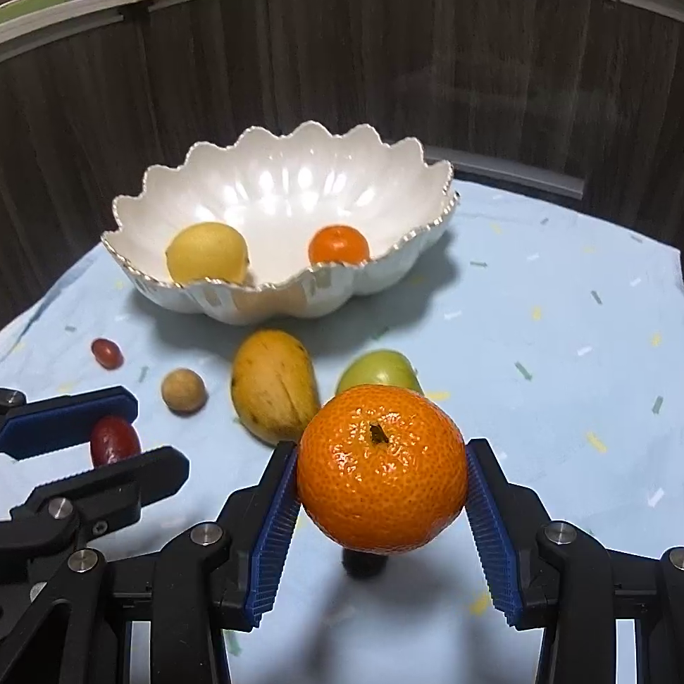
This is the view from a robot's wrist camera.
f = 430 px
[request] Jaw opening for the large orange seen at x=380, y=463? (Unit: centimeters)
[reply] Maybe 4.2 centimeters.
[request] The white scalloped bowl seen at x=278, y=189 to the yellow lemon seen at x=204, y=250, how far? (Unit: centimeters)
[reply] Best guess: 17.7 centimeters.
[request] How far does the camera sit from the large orange seen at x=380, y=463? (Unit: centimeters)
[reply] About 9.6 centimeters.
[request] Please compare the white scalloped bowl and the small dark red fruit seen at x=114, y=441 and say which is nearer to the camera.
[reply] The small dark red fruit is in front.
[request] Judging from the image, how far is the small dark red fruit seen at x=114, y=441 from the light blue cloth seen at x=607, y=425? (Unit: centimeters)
[reply] It's about 24.8 centimeters.
[request] Tell me which of the yellow lemon and the light blue cloth sits nearer to the lens.
[reply] The light blue cloth, by the look of it.
